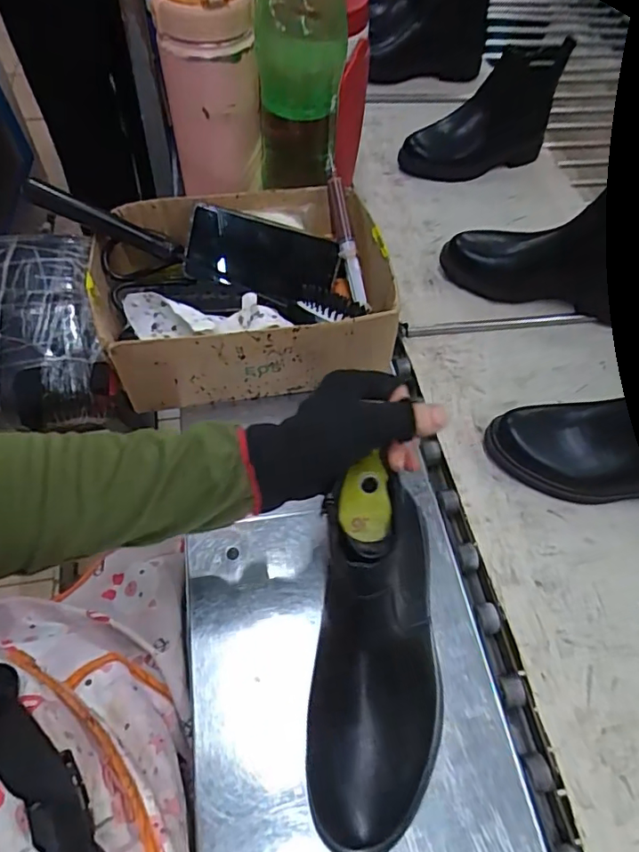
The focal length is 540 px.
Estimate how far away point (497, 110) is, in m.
0.756
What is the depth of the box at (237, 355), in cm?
55.2
